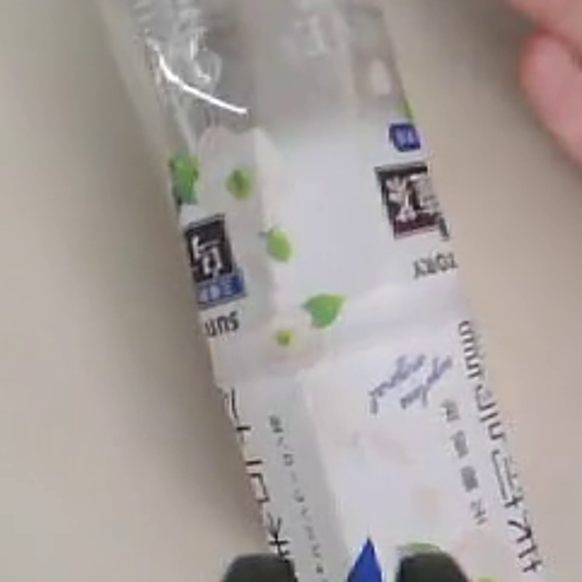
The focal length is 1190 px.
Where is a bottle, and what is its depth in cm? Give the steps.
Pixel: (242, 8)
Endpoints: (199, 309), (451, 233)
Span in pixels = √((451 − 199)² + (309 − 233)²) = 263 px
Physical span ≈ 5.8 cm
Distance = focal length × physical span ÷ span in pixels = 1190 × 5.8 ÷ 263 = 26.2 cm
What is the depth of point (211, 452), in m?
0.32
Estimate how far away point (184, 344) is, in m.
0.32
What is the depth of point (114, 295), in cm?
31.9
